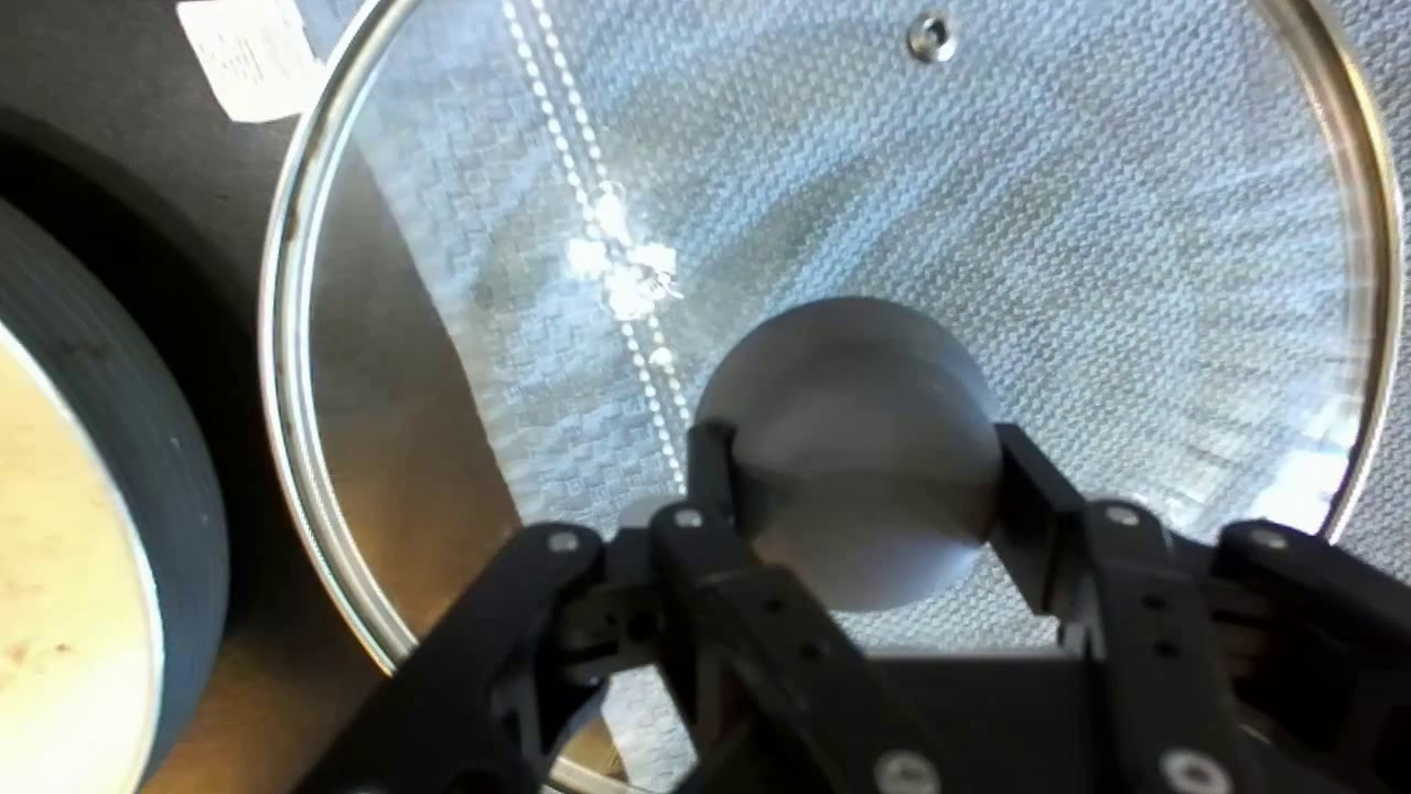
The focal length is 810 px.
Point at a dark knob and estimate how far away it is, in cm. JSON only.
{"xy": [871, 375], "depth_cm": 14.7}
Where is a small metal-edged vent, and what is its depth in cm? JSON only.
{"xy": [933, 38], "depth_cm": 24.2}
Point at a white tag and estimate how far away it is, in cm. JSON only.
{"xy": [249, 60], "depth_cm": 23.6}
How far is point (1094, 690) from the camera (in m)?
0.090
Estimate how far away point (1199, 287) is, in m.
0.267
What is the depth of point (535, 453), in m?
0.271
